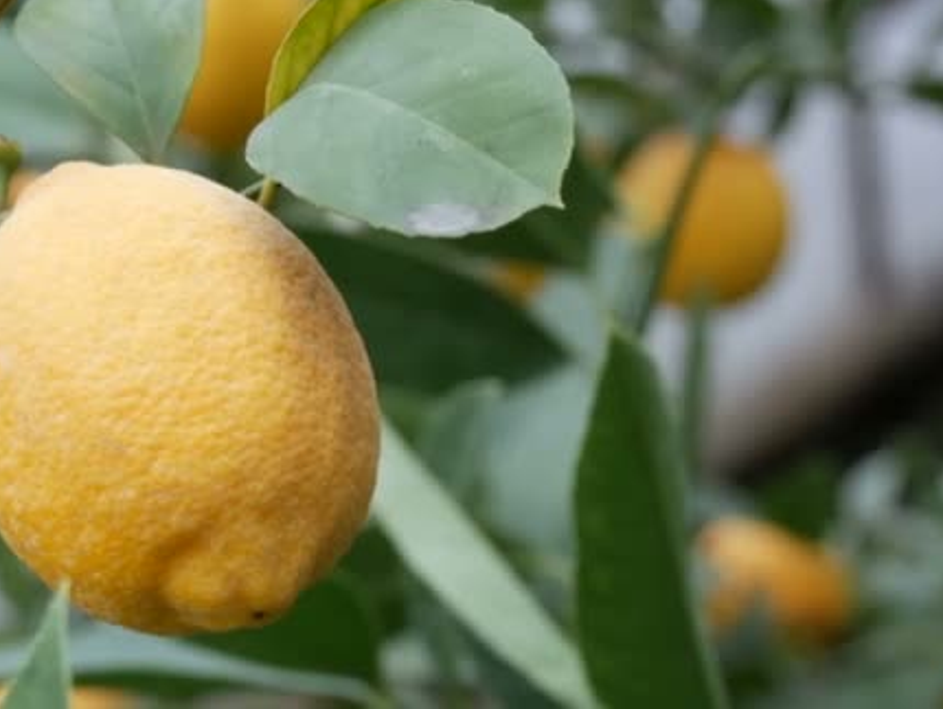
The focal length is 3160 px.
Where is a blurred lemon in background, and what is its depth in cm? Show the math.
Location: (711, 218)
Edge pixels: (643, 143), (766, 279)
Size in the image = sqrt((766 - 643)**2 + (279 - 143)**2) = 183 px
True size ~ 6.3 cm
Distance from the camera = focal length * true size / size in the image = 3160 * 6.3 / 183 = 108.8 cm
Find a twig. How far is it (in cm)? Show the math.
Location: (691, 174)
Edge pixels: (632, 328), (751, 49)
Size in the image = sqrt((751 - 632)**2 + (328 - 49)**2) = 303 px
True size ~ 8.5 cm
Distance from the camera = focal length * true size / size in the image = 3160 * 8.5 / 303 = 88.6 cm
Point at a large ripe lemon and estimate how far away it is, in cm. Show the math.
Location: (161, 400)
Edge pixels: (42, 176), (275, 615)
Size in the image = sqrt((275 - 42)**2 + (615 - 176)**2) = 497 px
True size ~ 8.2 cm
Distance from the camera = focal length * true size / size in the image = 3160 * 8.2 / 497 = 52.1 cm
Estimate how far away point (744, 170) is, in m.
1.098
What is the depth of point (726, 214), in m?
1.077
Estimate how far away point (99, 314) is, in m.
0.515
